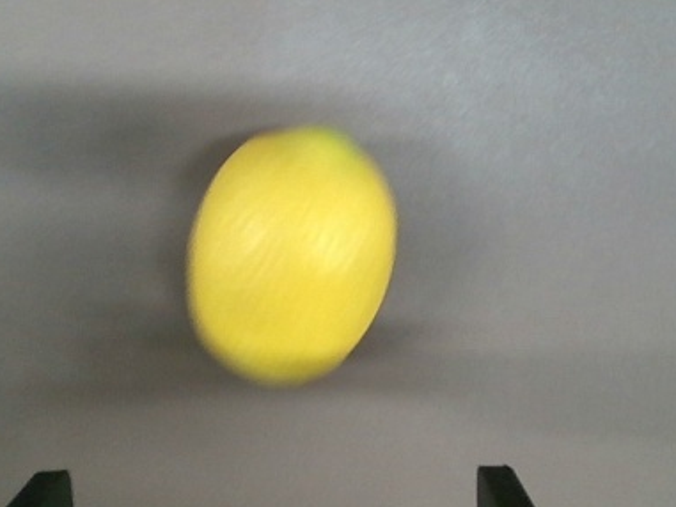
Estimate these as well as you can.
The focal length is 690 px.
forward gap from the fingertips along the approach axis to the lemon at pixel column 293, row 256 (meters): 0.028
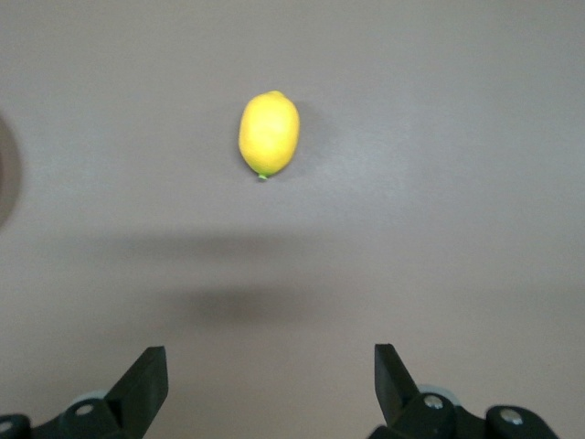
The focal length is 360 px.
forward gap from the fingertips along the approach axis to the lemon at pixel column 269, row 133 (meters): 0.201
